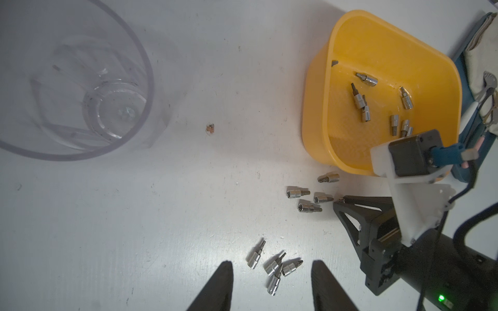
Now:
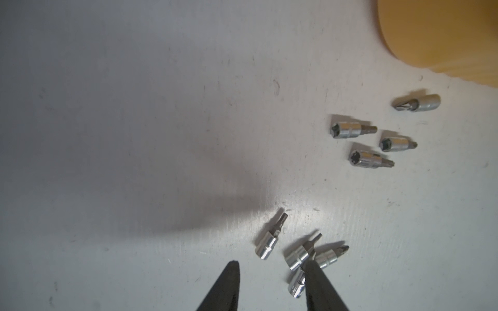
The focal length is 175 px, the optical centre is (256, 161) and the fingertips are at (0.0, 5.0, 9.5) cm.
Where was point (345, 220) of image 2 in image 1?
[299, 244]
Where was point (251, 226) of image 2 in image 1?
[245, 249]
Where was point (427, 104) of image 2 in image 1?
[333, 179]
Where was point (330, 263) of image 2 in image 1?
[292, 271]
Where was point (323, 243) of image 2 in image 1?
[287, 259]
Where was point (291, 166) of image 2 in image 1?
[266, 213]
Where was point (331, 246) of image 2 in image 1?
[292, 261]
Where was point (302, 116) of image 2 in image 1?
[272, 188]
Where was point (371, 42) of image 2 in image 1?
[302, 152]
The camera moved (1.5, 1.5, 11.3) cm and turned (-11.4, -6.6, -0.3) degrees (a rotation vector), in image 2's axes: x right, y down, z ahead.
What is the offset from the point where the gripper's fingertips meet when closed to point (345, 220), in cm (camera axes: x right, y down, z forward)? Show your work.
Same point in image 1: (299, 244)
Lens distortion: small
Without the rotation = (299, 244) rotated by (11.4, 6.6, 0.3) degrees = (317, 207)
Parallax in x = 317 - 345 = -28 px
Pixels from centre = 317 - 256 = 61 px
Depth = (focal length * move right - pixels from centre * move ahead) / parallax = (175 * 1.5 - 61 * 11.3) / (-28) = (262.5 - 689.3) / (-28) = -426.8 / (-28) = 15.2 cm
Right of the camera ~ 7.7 cm
Down from the camera ~ 4.8 cm
From the fingertips = (right, down, depth) - fingertips = (7.7, 4.8, 15.2) - (0.0, 5.0, 9.5) = (7.7, -0.2, 5.7) cm
Would closing now pinch that exact spot? no
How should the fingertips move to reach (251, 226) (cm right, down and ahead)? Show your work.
Same point in image 1: (245, 249)
Lens distortion: small, but non-square pixels can throw off triangulation
Depth ~ 12.4 cm
Right of the camera ~ -0.4 cm
Down from the camera ~ 4.3 cm
From the fingertips = (right, down, depth) - fingertips = (-0.4, 4.3, 12.4) - (0.0, 5.0, 9.5) = (-0.4, -0.7, 2.9) cm
Would closing now pinch that exact spot? no
